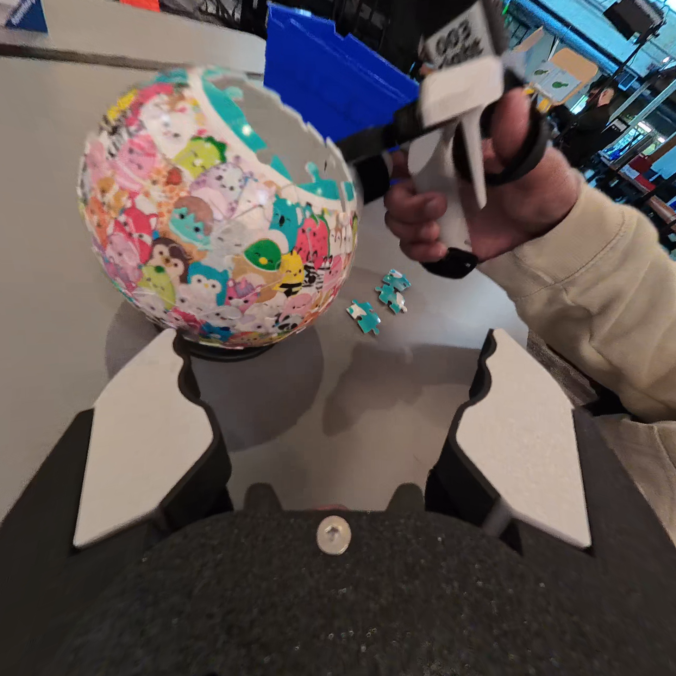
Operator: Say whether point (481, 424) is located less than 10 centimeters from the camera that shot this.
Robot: Yes.
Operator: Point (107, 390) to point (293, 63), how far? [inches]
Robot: I'd say 19.2 inches.
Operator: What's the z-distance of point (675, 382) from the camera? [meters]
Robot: Roughly 0.236 meters.
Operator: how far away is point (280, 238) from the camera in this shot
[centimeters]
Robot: It's 10.7 centimeters away.
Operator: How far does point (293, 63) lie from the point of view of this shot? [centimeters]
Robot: 38.1 centimeters from the camera.
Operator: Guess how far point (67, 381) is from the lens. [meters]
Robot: I'd estimate 0.144 meters.
